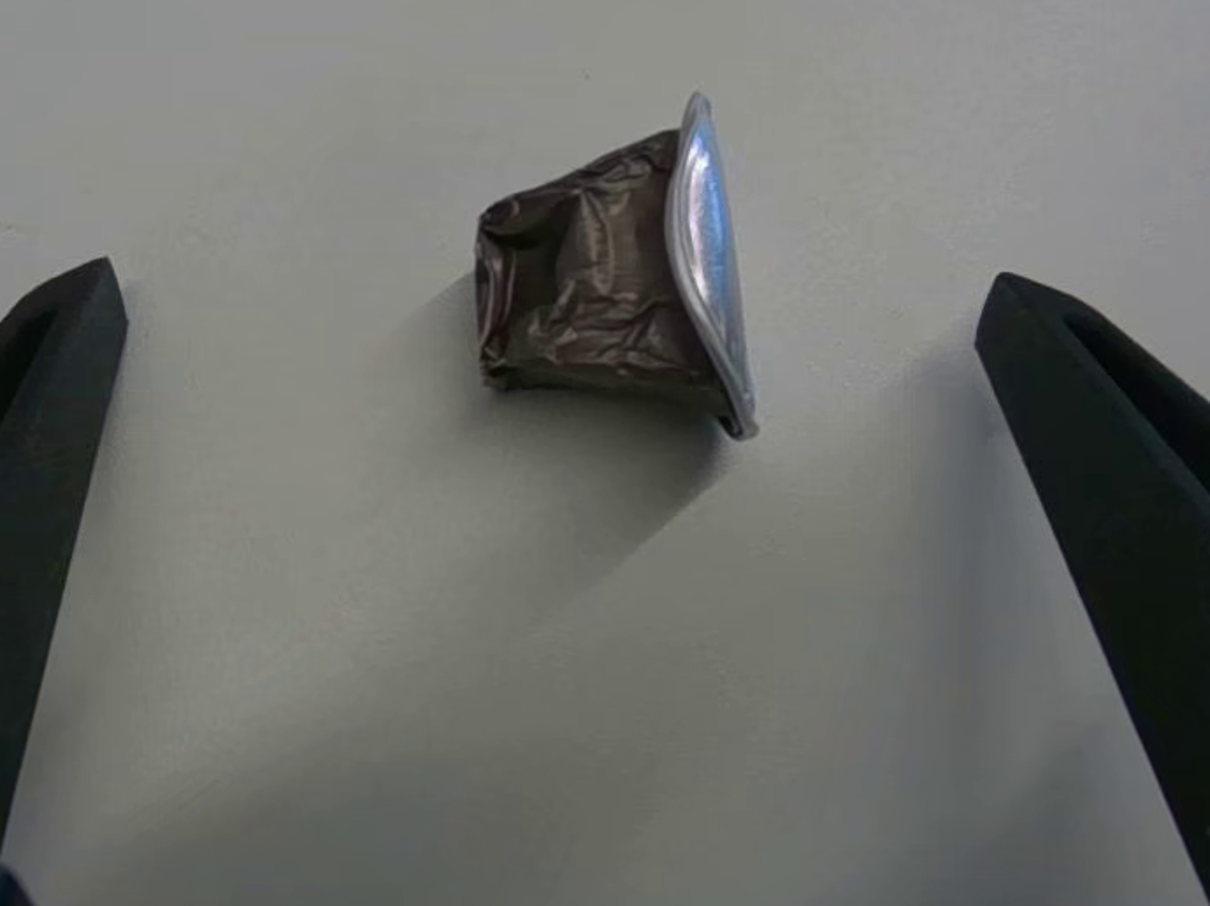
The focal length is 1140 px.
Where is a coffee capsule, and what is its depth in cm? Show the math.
Location: (615, 276)
Edge pixels: (475, 300), (736, 265)
Span in pixels = sqrt((736 - 475)**2 + (300 - 265)**2) = 263 px
True span ~ 2.7 cm
Depth = focal length * true span / span in pixels = 1140 * 2.7 / 263 = 11.7 cm
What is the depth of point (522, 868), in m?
0.113
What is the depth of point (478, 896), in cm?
11.2
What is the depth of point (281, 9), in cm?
14.0
